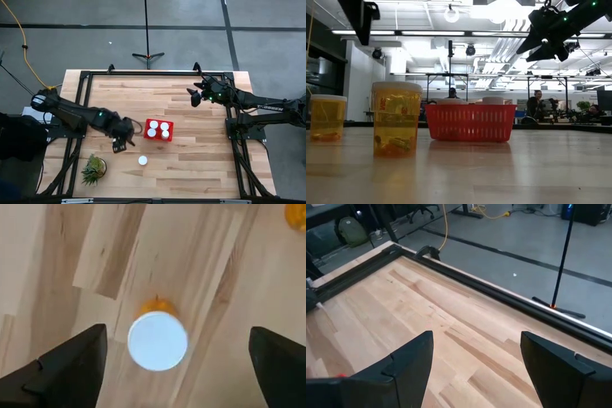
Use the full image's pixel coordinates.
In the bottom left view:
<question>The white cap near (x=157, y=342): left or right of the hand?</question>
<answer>Left.</answer>
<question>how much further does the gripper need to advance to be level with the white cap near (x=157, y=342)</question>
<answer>9.0 cm.</answer>
